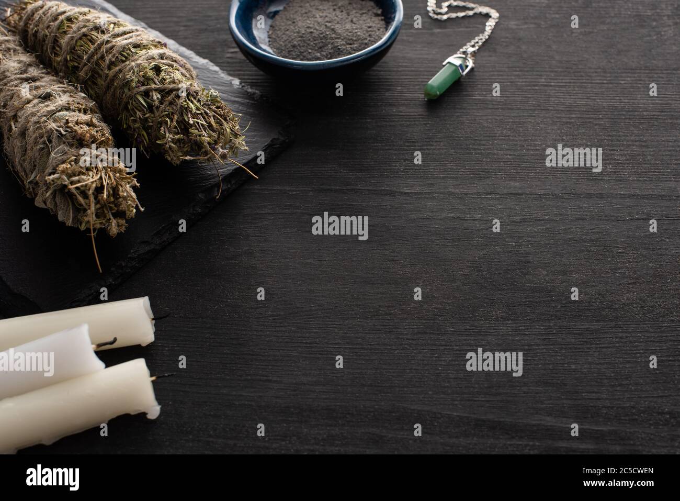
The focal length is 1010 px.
Prompt: State how much farther from the camera the spot at <442, 99> is than the spot at <569, 303>. Give it in millimetres. Number only.
Response: 75

Prompt: Range to the green crystal pendant in millimetres? Number only.
Response: 551

Prompt: please estimate depth for the spot at <605, 414>
Give it in millimetres. Number only.
Response: 449

Prompt: What distance separates the spot at <569, 303> from the green crystal pendant at <448, 75> in millimetres? Number only.
Response: 149

